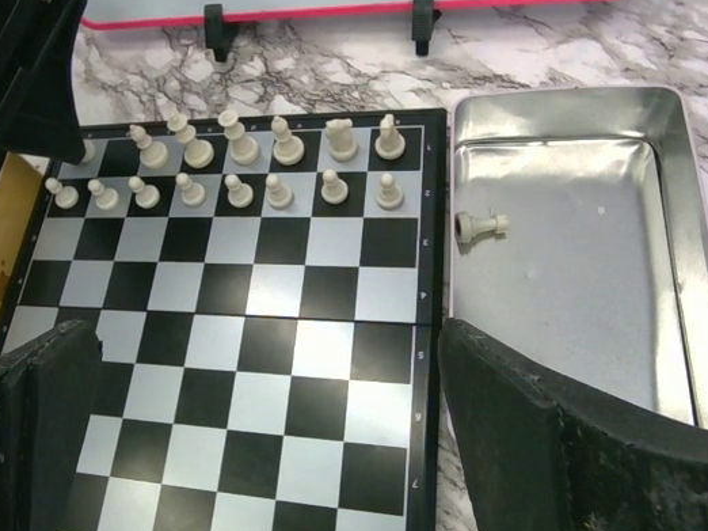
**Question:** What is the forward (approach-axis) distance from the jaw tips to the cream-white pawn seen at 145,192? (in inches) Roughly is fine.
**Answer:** Moving straight along its axis, the tool tip reaches the level of the cream-white pawn seen at 145,192 after 8 inches.

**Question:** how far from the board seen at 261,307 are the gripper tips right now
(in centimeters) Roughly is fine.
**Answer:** The distance separating the board seen at 261,307 from the fingertips is 19 centimeters.

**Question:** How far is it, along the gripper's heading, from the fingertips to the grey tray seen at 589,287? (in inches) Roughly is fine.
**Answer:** In the pointing direction, the distance still to close between the jaws and the grey tray seen at 589,287 is 4 inches.

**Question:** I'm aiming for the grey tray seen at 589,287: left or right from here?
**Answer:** To center on the grey tray seen at 589,287, the arm must translate right.

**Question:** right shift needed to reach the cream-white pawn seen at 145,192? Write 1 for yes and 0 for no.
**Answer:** 0

